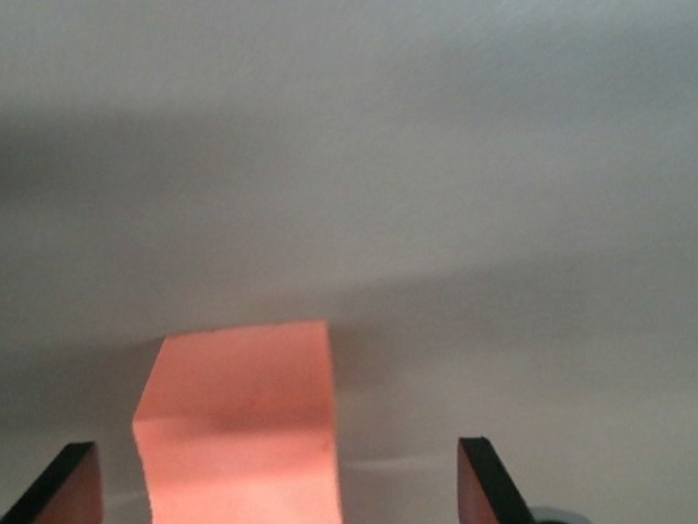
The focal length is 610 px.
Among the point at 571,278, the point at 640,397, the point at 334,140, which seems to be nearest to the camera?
the point at 334,140

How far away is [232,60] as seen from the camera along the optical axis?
0.201 m

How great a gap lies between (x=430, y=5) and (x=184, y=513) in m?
0.183

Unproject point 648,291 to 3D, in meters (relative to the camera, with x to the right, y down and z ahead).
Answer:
(0.120, 0.011, 0.248)

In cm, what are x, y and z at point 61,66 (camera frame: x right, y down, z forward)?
(-9.7, -6.6, 19.6)

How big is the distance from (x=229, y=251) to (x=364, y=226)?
5.1 cm

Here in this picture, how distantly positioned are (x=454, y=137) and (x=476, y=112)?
12 mm

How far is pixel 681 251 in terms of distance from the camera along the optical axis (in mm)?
243

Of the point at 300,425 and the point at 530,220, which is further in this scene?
the point at 530,220

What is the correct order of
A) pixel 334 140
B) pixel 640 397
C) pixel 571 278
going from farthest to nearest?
pixel 640 397
pixel 571 278
pixel 334 140

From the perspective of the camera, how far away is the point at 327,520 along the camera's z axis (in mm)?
193

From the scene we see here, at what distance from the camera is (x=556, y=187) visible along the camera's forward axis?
0.229 meters

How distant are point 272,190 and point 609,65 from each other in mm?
128

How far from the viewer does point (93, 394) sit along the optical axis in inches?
9.48

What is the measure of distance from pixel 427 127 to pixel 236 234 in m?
0.080

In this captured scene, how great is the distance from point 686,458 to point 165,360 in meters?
0.230

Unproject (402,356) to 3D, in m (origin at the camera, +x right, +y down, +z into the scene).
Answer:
(0.021, 0.038, 0.248)

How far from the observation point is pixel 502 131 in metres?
0.219

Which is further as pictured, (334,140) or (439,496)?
(439,496)

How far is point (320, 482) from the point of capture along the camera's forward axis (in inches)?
7.44

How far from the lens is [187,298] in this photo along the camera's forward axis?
23.1cm

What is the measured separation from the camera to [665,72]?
0.714 ft

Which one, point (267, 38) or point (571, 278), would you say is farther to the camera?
point (571, 278)
